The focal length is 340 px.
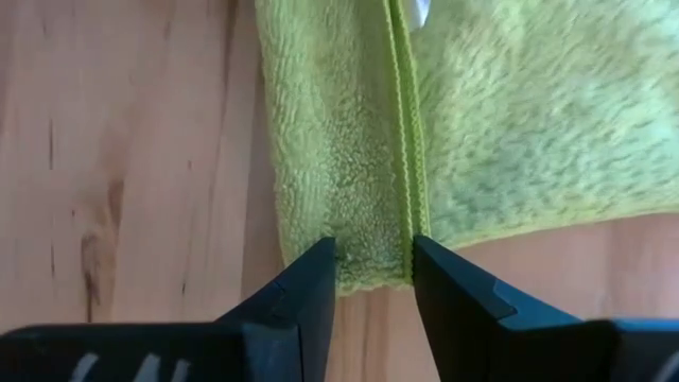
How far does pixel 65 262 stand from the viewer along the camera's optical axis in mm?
116

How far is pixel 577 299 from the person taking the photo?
120 millimetres

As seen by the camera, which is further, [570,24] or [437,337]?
[570,24]

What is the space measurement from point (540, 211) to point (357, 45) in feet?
0.28

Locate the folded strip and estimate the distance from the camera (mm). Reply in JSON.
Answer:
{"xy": [370, 239], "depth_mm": 112}

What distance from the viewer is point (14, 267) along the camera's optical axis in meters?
0.12

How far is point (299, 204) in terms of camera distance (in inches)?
4.45

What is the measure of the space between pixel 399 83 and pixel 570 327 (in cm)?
9.1

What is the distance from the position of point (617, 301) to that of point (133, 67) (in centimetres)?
19.2

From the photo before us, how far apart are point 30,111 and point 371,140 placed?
0.12 m

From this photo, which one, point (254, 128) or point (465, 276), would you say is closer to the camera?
point (465, 276)

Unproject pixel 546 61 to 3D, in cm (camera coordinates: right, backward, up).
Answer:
(7.3, -12.0, 4.7)

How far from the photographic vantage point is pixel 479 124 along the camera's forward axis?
11.7 cm

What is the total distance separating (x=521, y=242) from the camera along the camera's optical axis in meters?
0.12

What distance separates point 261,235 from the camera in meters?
0.12

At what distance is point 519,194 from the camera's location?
0.11 meters

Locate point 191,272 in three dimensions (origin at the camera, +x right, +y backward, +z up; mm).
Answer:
(-51, -117, -27)
